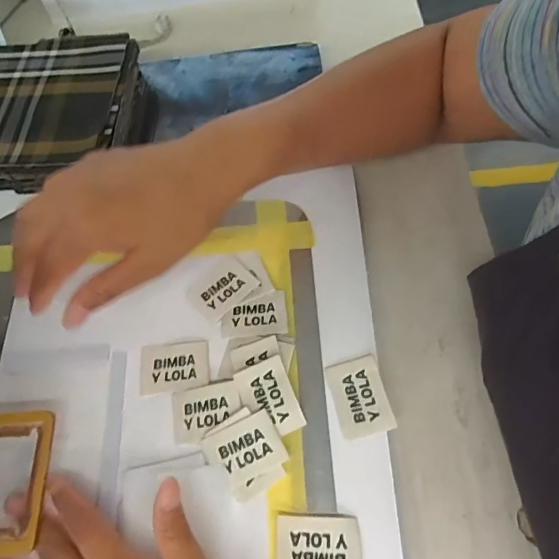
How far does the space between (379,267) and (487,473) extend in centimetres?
15.6

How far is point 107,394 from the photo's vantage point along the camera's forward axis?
329mm

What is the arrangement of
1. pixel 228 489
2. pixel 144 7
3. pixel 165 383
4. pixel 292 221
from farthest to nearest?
1. pixel 144 7
2. pixel 292 221
3. pixel 165 383
4. pixel 228 489

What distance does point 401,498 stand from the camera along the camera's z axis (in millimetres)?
298

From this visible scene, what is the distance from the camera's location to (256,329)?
333mm

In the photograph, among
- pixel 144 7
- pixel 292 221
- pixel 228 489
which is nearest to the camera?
pixel 228 489

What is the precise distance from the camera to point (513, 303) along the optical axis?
0.262m

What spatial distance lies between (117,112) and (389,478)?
0.354 m

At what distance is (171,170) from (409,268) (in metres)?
0.205

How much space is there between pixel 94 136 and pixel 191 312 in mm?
167

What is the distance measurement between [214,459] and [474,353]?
0.197m

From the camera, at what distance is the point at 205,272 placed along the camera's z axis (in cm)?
35.5

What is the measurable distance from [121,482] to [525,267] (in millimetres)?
277

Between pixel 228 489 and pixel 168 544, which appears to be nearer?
pixel 168 544

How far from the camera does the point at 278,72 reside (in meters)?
0.452

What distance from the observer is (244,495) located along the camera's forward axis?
0.290m

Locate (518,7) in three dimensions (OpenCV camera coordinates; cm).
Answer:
(14.5, -16.6, 27.2)

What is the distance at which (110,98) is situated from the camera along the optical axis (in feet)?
1.279

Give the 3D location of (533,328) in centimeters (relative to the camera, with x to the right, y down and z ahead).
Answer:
(13.5, 2.5, 24.8)

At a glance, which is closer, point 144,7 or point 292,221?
point 292,221

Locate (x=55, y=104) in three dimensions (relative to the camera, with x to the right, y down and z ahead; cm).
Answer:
(-20.0, -15.6, 39.3)

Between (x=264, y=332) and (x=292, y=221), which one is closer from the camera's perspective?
(x=264, y=332)

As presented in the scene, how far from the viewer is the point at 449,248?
37.0cm
